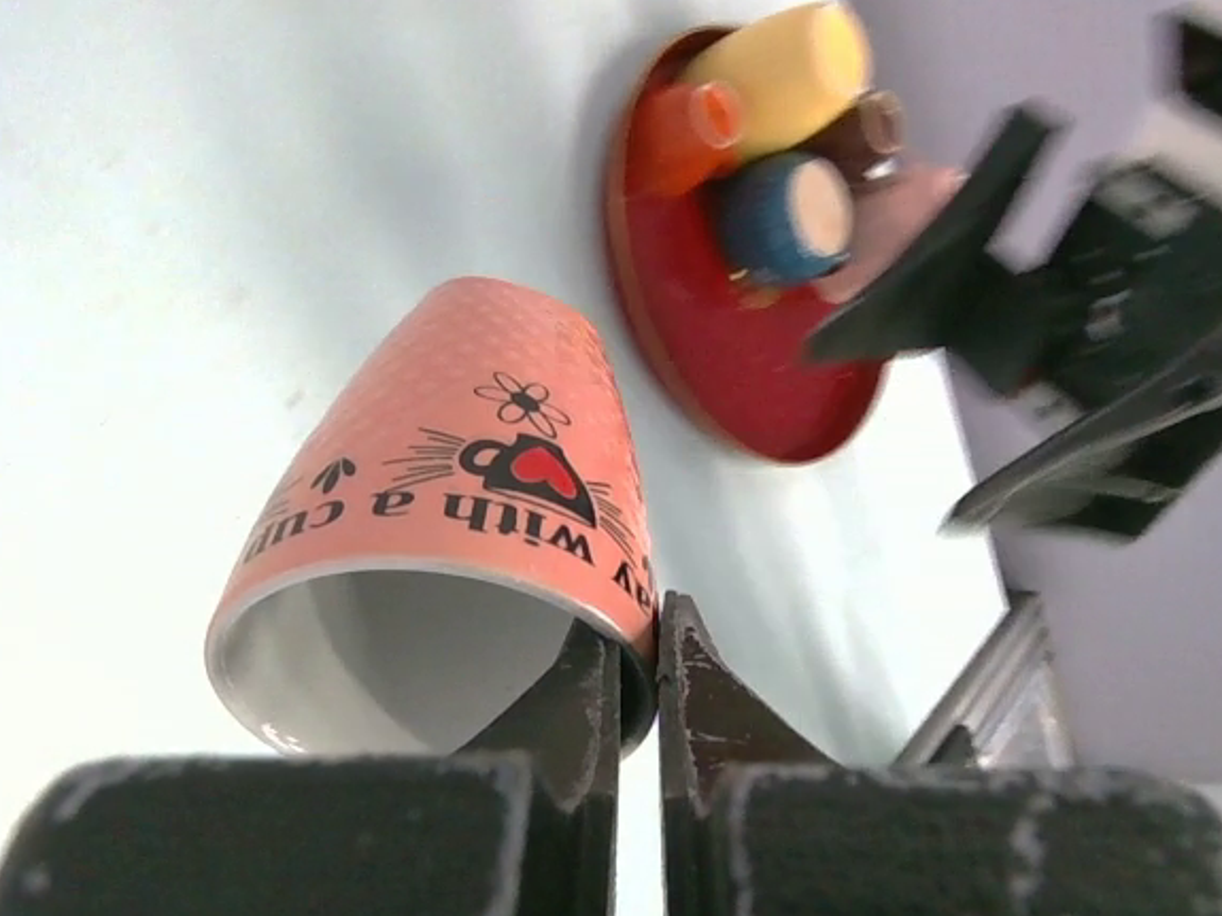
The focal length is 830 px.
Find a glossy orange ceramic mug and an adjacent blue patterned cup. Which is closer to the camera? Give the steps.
Glossy orange ceramic mug: pixel (457, 517), depth: about 11.3 cm
Adjacent blue patterned cup: pixel (783, 215), depth: about 53.0 cm
Depths: 11.3 < 53.0
Closer to the camera: glossy orange ceramic mug
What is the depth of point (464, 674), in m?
0.158
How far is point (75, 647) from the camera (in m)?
0.314
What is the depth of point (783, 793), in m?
0.034
